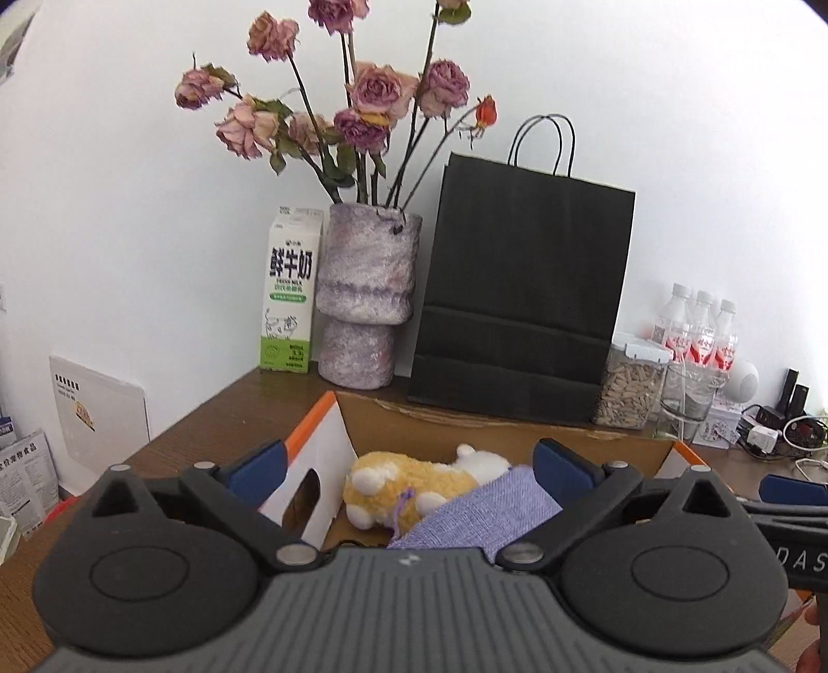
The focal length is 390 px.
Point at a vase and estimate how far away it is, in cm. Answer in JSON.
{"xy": [357, 353], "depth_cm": 51.2}
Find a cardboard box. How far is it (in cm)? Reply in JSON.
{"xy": [297, 228], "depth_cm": 49.7}
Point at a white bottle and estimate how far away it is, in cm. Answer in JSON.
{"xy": [671, 330], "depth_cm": 51.4}
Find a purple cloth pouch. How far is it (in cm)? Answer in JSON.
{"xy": [492, 515], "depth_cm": 20.6}
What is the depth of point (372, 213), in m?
0.449
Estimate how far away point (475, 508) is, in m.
0.208
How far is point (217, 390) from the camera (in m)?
0.668
